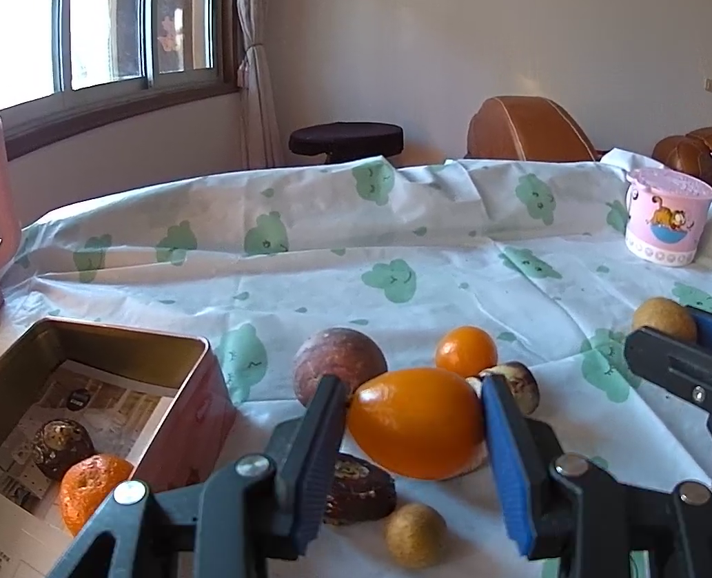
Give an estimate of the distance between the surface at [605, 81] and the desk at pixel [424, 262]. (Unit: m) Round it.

Around 2.43 metres, point to point.

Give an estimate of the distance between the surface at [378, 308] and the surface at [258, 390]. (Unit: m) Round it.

Around 0.11 metres, point to point.

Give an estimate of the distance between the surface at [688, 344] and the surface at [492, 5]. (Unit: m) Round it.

Around 2.52 metres, point to point.

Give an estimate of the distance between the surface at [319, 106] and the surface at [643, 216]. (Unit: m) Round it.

Around 2.34 metres, point to point.

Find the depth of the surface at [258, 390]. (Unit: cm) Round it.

23 centimetres or so.

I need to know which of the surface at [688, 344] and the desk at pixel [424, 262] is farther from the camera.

That would be the desk at pixel [424, 262].

